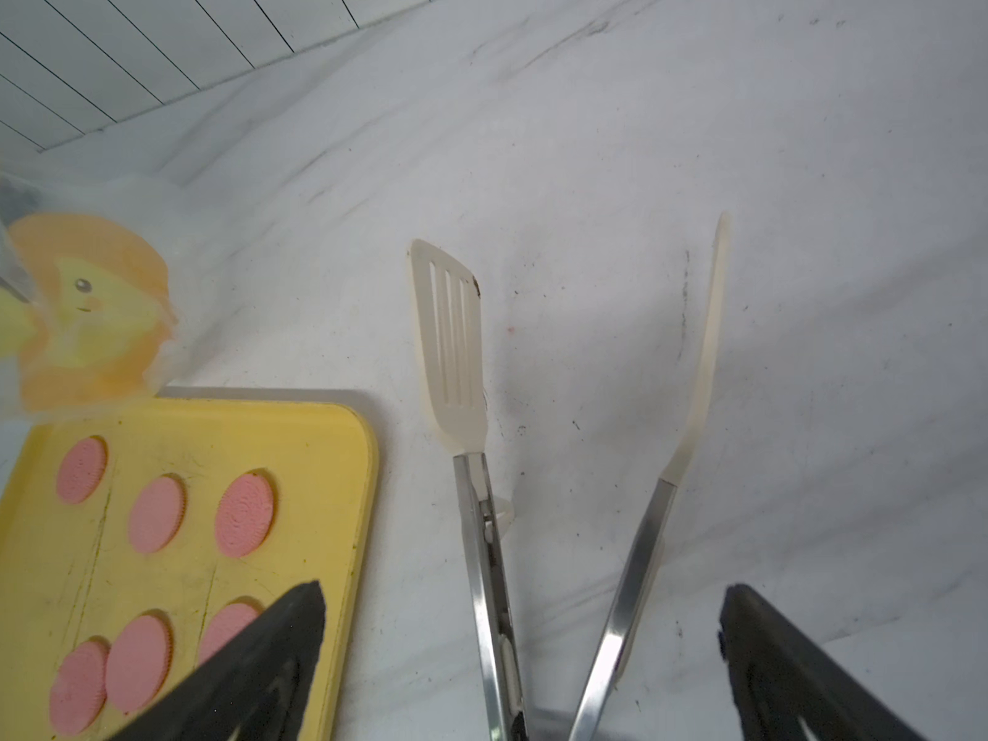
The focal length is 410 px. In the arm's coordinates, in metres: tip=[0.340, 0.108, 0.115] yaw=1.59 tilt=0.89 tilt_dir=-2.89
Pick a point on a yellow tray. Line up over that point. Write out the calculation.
Yellow tray: pixel (343, 435)
Where the gripper would land: (584, 582)
Offset right in the image: about -0.136 m
Offset up in the image: about 0.069 m
Image right, in the arm's axes = (cos(yaw), sin(yaw)) = (cos(1.59), sin(1.59)) = (-0.019, 1.000)
Image up, in the arm's axes = (-sin(yaw), cos(yaw)) = (-1.000, -0.019)
Move = offset right * image right + offset up * image up = -0.136 * (-0.019, 1.000) + 0.069 * (-1.000, -0.019) = (-0.066, -0.137) m
Target = tip + move = (0.340, 0.108) + (-0.066, -0.137) = (0.274, -0.029) m
Distance to move = sqrt((-0.066)^2 + (-0.137)^2) = 0.152 m
Lined up already (within 0.02 m)? 0.152 >= 0.02, so no
